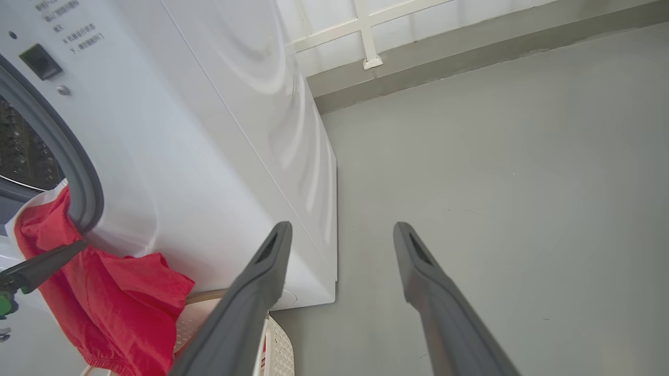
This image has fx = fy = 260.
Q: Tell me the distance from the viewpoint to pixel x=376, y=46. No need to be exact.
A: Close to 40 inches.
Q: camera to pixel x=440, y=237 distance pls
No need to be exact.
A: Maybe 19 inches.
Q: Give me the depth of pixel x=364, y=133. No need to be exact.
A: It's about 33 inches away.
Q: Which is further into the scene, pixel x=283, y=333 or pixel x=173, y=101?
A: I'd go with pixel x=283, y=333.
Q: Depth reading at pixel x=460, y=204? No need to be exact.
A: Somewhere near 21 inches.
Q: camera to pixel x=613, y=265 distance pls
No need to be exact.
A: Somewhere near 14 inches.
